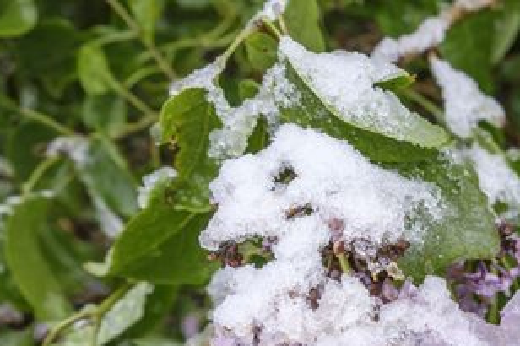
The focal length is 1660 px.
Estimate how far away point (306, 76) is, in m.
0.50
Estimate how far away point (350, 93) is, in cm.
50.2
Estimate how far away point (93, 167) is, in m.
0.74
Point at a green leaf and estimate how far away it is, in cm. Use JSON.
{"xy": [358, 118], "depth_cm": 49.7}
